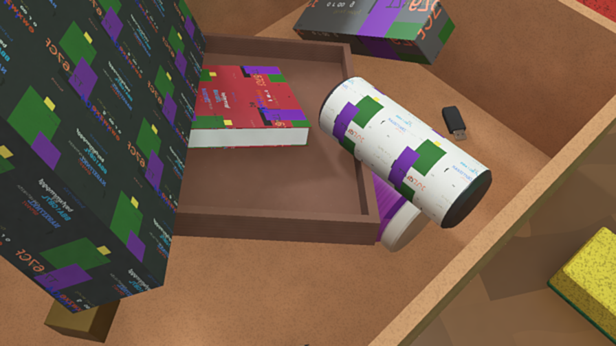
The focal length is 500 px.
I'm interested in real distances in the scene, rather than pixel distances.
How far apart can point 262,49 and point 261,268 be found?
22.8 centimetres

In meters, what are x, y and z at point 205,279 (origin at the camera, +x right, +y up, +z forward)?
(-0.096, -0.101, 0.477)

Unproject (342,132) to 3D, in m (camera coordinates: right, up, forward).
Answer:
(0.027, 0.031, 0.386)

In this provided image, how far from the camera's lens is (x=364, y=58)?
62.3cm

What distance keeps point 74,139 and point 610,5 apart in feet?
6.45

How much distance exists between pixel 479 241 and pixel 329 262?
0.640 feet

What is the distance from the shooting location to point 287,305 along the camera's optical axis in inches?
18.26

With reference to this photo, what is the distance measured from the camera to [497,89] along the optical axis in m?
0.55

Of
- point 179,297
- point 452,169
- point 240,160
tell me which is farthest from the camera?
point 179,297

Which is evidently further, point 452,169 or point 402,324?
point 452,169

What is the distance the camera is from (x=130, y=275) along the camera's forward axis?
0.25 metres

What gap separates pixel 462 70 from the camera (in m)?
0.57

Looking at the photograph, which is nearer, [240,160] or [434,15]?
[240,160]

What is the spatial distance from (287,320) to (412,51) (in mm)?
278

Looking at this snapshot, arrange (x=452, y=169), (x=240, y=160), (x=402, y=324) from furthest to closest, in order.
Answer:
1. (x=240, y=160)
2. (x=452, y=169)
3. (x=402, y=324)

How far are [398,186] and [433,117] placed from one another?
0.23 m

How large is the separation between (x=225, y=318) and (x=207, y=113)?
19.0 centimetres

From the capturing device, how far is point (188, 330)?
1.483 feet

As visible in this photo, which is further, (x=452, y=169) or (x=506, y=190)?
(x=506, y=190)

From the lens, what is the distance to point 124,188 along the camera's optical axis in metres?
0.25

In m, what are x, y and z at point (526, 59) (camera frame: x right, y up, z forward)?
(0.213, 0.111, 0.493)

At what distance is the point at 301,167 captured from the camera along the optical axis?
0.41 meters

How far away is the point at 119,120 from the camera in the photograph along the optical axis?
10.69 inches
